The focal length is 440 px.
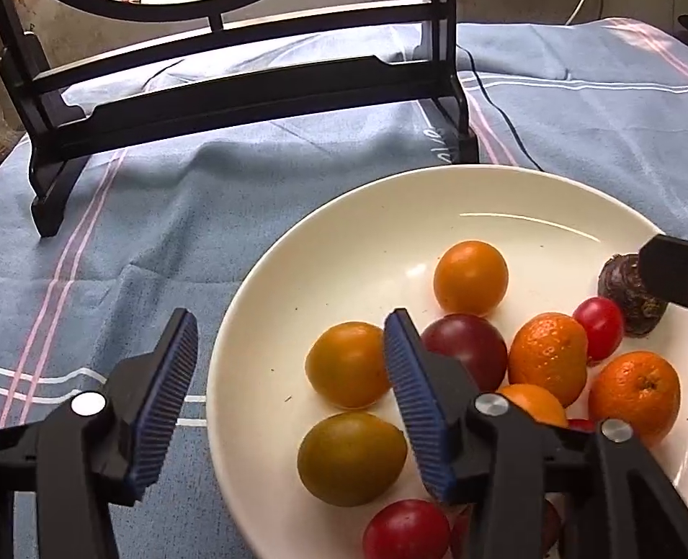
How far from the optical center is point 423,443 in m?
0.086

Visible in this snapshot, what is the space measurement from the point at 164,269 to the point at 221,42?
0.556 ft

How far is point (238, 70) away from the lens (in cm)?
43.5

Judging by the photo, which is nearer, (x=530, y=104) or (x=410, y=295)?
(x=410, y=295)

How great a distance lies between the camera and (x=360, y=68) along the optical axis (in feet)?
1.037

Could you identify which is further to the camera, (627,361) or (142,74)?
(142,74)

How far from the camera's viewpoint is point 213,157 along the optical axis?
1.079 feet

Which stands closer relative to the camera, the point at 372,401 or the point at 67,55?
the point at 372,401

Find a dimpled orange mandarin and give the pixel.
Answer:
[548,360]

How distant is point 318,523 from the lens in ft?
0.520

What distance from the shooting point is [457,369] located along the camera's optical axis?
97 mm

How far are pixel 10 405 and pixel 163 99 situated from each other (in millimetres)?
256

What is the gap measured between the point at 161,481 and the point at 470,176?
0.236 metres

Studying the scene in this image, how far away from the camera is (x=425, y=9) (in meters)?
0.280

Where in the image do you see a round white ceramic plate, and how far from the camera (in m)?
(354, 218), 0.248 m

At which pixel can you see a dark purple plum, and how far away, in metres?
(472,346), 0.172 metres

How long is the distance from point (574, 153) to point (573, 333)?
0.212 metres

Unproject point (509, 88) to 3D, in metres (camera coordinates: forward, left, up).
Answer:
(0.390, -0.170, 0.182)

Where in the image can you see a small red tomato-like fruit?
(600,328)

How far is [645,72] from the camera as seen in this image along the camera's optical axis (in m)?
0.404

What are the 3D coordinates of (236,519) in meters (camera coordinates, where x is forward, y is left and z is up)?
(0.139, 0.035, -0.087)
